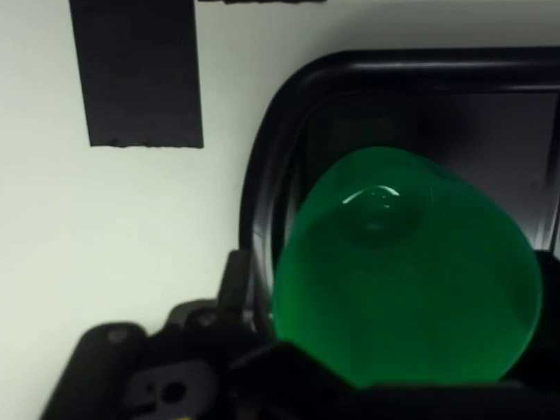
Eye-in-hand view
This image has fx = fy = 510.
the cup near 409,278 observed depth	15 centimetres
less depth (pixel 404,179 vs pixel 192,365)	pixel 192,365
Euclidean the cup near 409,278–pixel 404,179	3 centimetres
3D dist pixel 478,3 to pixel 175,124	13 centimetres
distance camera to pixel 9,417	28 centimetres
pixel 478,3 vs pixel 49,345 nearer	pixel 478,3
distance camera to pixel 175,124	21 centimetres
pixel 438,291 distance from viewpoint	15 centimetres
